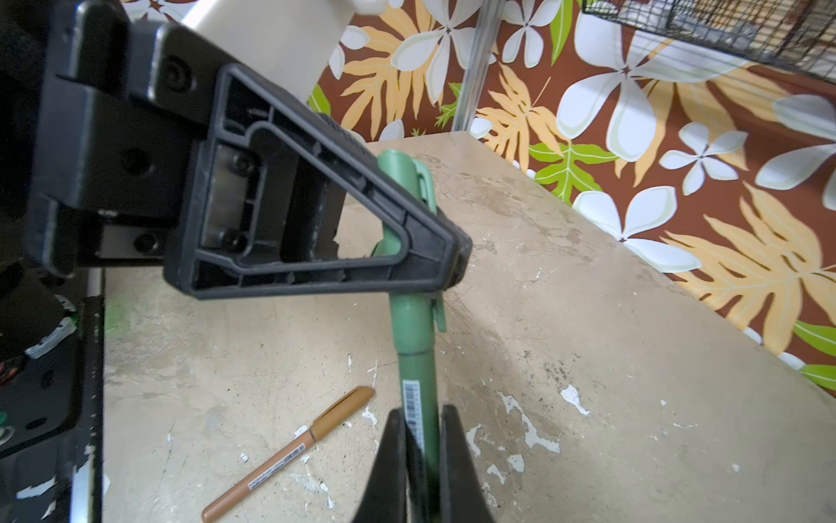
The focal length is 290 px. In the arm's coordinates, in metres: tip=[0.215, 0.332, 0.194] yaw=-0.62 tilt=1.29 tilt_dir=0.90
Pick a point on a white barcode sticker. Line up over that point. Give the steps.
White barcode sticker: at (410, 398)
Going straight down, the gripper lands at: (413, 428)
Gap right in the image ≈ -0.004 m
Gap up in the image ≈ 0.002 m
Image right, in the arm's axes = (cos(yaw), sin(yaw)) = (cos(-0.62), sin(-0.62)) = (0.814, -0.581)
Image up, in the arm's axes = (-sin(yaw), cos(yaw)) = (0.581, 0.814)
Move = gap right * image right + gap up * image up = -0.004 * (0.814, -0.581) + 0.002 * (0.581, 0.814) = (-0.002, 0.004) m
Target = tip + move = (0.215, 0.332) + (-0.002, 0.004) = (0.213, 0.336) m
Length of the move = sqrt((-0.002)^2 + 0.004^2) = 0.004 m
Already lined up (within 0.02 m)? 0.004 < 0.02, so yes
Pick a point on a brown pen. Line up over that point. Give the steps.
Brown pen: at (290, 452)
Going straight down, the gripper lands at: (413, 428)
Gap right in the image ≈ -0.069 m
Gap up in the image ≈ 0.038 m (measured in the arm's xy plane; from this camera angle, the point appears below the landing spot)
Image right, in the arm's axes = (cos(yaw), sin(yaw)) = (cos(-0.62), sin(-0.62)) = (0.814, -0.581)
Image up, in the arm's axes = (-sin(yaw), cos(yaw)) = (0.581, 0.814)
Move = gap right * image right + gap up * image up = -0.069 * (0.814, -0.581) + 0.038 * (0.581, 0.814) = (-0.034, 0.071) m
Target = tip + move = (0.215, 0.332) + (-0.034, 0.071) = (0.181, 0.403) m
Length of the move = sqrt((-0.034)^2 + 0.071^2) = 0.079 m
Already lined up (within 0.02 m)? 0.079 >= 0.02, so no
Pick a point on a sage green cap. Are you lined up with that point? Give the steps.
Sage green cap: at (397, 181)
Going straight down, the gripper lands at: (413, 428)
Gap right in the image ≈ -0.014 m
Gap up in the image ≈ 0.045 m
Image right, in the arm's axes = (cos(yaw), sin(yaw)) = (cos(-0.62), sin(-0.62)) = (0.814, -0.581)
Image up, in the arm's axes = (-sin(yaw), cos(yaw)) = (0.581, 0.814)
Move = gap right * image right + gap up * image up = -0.014 * (0.814, -0.581) + 0.045 * (0.581, 0.814) = (0.015, 0.045) m
Target = tip + move = (0.215, 0.332) + (0.015, 0.045) = (0.230, 0.377) m
Length of the move = sqrt(0.015^2 + 0.045^2) = 0.047 m
Lined up (within 0.02 m)? 0.047 >= 0.02, so no
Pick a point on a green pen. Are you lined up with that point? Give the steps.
Green pen: at (416, 362)
Going straight down, the gripper lands at: (413, 428)
Gap right in the image ≈ -0.004 m
Gap up in the image ≈ 0.008 m
Image right, in the arm's axes = (cos(yaw), sin(yaw)) = (cos(-0.62), sin(-0.62)) = (0.814, -0.581)
Image up, in the arm's axes = (-sin(yaw), cos(yaw)) = (0.581, 0.814)
Move = gap right * image right + gap up * image up = -0.004 * (0.814, -0.581) + 0.008 * (0.581, 0.814) = (0.001, 0.009) m
Target = tip + move = (0.215, 0.332) + (0.001, 0.009) = (0.216, 0.341) m
Length of the move = sqrt(0.001^2 + 0.009^2) = 0.009 m
Lined up (within 0.02 m)? 0.009 < 0.02, so yes
